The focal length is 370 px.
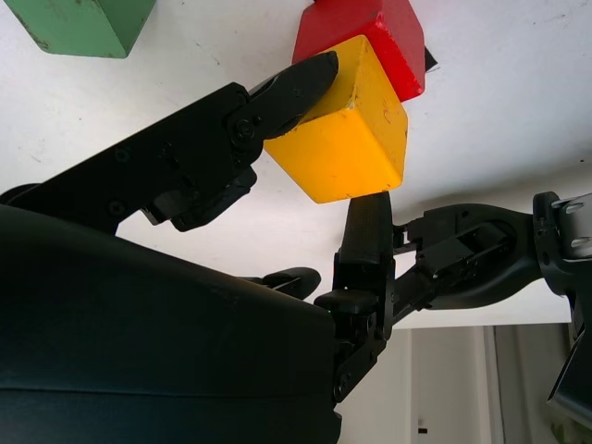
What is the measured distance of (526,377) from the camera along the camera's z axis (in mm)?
1664

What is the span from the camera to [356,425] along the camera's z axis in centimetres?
135.2

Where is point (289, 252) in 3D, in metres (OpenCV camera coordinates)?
(-0.022, 0.044, 0.527)

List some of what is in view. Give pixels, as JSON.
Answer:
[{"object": "red block", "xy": [370, 38]}, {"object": "yellow block", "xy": [347, 139]}]

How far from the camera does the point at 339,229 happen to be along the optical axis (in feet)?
1.43

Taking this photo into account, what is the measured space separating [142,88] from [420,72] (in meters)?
0.20

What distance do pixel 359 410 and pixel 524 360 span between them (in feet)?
2.91

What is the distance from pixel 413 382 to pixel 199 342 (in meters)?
1.69

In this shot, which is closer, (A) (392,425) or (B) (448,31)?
(B) (448,31)

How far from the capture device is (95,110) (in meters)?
0.30

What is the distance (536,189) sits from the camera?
12.02 inches

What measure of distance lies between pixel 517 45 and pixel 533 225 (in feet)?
0.40

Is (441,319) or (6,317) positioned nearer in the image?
(6,317)

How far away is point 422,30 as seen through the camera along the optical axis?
0.19 metres

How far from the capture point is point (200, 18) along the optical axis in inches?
8.28

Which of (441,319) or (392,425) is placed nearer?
(441,319)

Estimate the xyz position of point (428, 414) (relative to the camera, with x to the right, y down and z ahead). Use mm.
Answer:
(558, 860, 1616)

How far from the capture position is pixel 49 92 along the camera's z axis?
290mm
